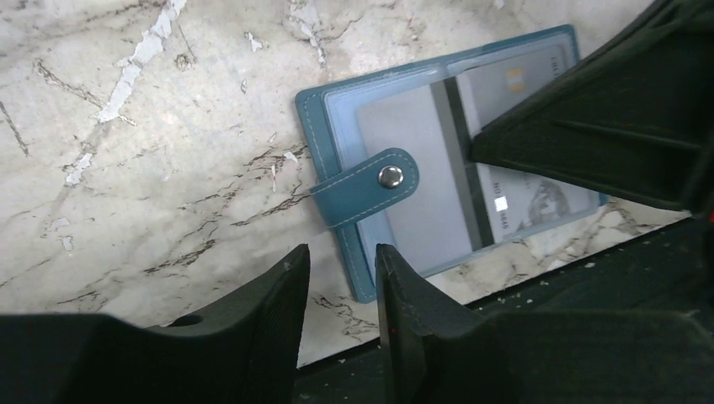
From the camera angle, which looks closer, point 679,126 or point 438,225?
point 679,126

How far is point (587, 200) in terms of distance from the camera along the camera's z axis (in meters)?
0.198

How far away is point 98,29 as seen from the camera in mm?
139

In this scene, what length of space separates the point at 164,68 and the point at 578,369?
0.549 feet

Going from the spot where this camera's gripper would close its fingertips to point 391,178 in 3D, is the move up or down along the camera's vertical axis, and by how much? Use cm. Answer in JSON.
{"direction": "up", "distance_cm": 3.0}

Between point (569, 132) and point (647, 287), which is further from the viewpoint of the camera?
point (647, 287)

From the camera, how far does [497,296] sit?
0.678ft

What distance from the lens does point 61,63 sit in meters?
0.137

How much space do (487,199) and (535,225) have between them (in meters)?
0.034

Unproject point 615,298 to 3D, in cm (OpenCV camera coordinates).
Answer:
(16.4, 5.9, 23.2)

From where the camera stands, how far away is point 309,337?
0.176 m

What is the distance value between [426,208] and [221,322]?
0.123 meters

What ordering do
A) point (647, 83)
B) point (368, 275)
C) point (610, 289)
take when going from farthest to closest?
point (610, 289) → point (368, 275) → point (647, 83)

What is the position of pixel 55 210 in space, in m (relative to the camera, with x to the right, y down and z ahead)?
(-0.119, 0.002, 0.141)

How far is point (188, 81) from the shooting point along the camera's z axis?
0.150 m

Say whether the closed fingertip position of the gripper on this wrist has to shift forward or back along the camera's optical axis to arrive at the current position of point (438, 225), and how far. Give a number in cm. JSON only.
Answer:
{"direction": "forward", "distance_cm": 3.1}

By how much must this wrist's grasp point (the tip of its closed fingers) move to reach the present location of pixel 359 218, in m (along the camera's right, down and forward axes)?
(0.007, -0.013, 0.010)

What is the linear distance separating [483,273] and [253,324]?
15.7cm

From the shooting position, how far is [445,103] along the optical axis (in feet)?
0.558

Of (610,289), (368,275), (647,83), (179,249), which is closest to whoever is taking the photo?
(647,83)

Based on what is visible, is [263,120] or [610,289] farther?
[610,289]

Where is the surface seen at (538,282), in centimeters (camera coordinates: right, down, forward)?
(10.5, 4.5, 21.4)

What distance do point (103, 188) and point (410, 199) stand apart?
5.14 inches

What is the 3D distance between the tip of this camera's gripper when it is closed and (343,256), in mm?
27

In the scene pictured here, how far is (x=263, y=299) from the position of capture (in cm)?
8.7

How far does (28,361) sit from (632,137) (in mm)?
170

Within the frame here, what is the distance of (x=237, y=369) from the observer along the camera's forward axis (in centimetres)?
6.3
